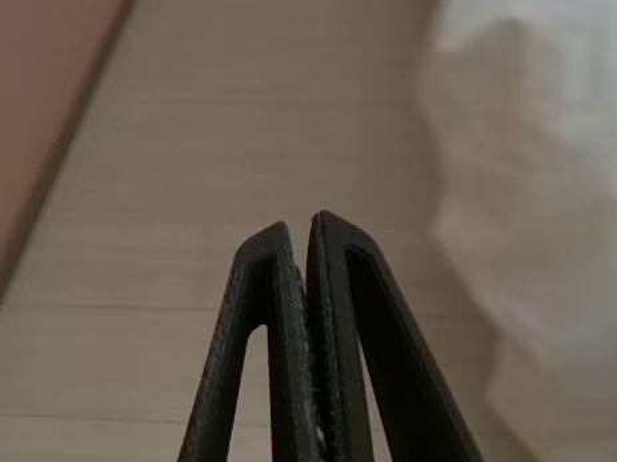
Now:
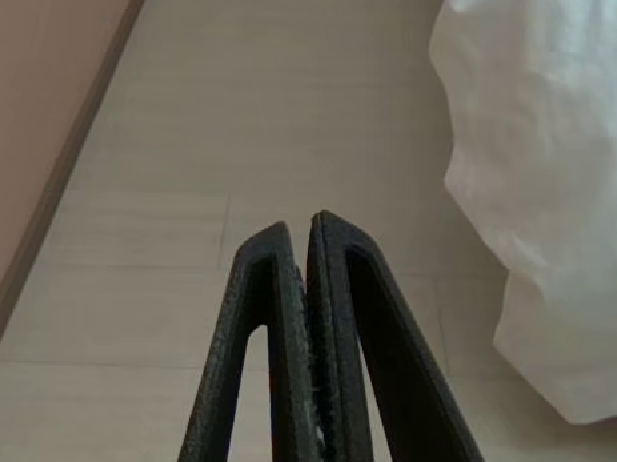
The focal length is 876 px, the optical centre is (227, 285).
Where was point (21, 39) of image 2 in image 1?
out of view
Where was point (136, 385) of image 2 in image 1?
[106, 441]
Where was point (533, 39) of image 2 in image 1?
[530, 85]
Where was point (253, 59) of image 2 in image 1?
[241, 76]
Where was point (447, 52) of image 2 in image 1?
[435, 92]
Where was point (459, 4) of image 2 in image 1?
[448, 43]
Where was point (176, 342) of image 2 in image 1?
[150, 392]
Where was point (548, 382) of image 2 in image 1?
[547, 449]
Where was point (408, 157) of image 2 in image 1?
[401, 184]
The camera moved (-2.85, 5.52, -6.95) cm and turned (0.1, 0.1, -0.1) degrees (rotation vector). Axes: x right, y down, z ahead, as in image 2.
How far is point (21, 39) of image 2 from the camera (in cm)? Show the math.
Same point in image 1: out of view, so can't triangulate
Depth by eye ≈ 119.1 cm
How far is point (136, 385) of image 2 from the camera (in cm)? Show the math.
Same point in image 1: (106, 441)
Lens distortion: small
With the camera's turn undone = (106, 441) rotated by (-0.1, -0.1, 0.1) degrees = (104, 442)
Parallax in y = 442 - 385 = 57 px
Pixels from centre = 442 - 285 = 157 px
Depth = (focal length × move down - pixels from centre × move ahead) / parallax = (876 × 5.52 - 157 × (-6.95)) / 57 = (4835.52 - (-1091.15)) / 57 = 5926.67 / 57 = 104.0 cm
